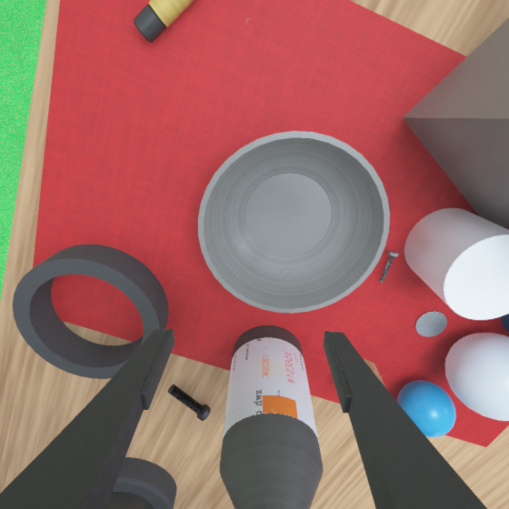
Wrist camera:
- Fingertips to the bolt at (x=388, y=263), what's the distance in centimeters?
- 12.5 cm.
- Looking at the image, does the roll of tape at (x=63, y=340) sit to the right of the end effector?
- Nope.
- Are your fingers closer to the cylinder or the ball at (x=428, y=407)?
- The cylinder.
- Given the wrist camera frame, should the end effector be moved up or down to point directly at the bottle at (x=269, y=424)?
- Down.
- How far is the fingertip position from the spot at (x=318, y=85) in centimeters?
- 14.0 cm.
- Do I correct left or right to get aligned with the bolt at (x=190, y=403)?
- Left.
